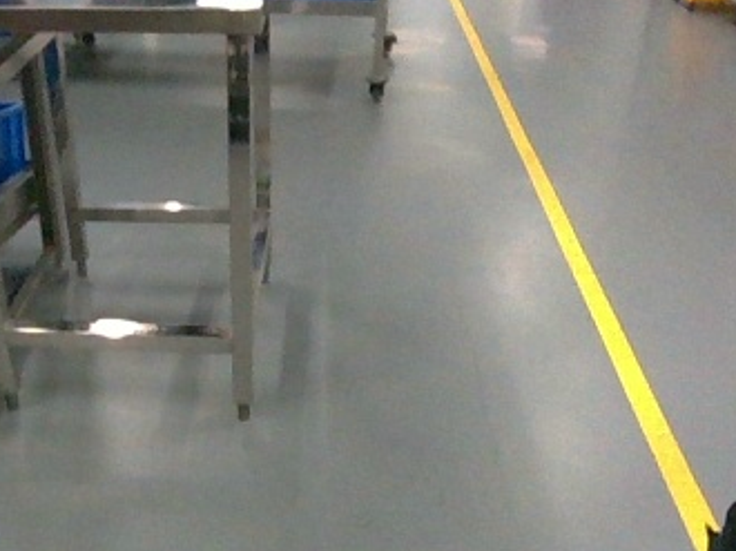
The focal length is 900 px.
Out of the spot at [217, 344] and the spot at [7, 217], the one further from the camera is the spot at [7, 217].
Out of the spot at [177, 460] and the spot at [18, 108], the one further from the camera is the spot at [18, 108].
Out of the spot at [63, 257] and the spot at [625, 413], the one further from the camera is the spot at [63, 257].
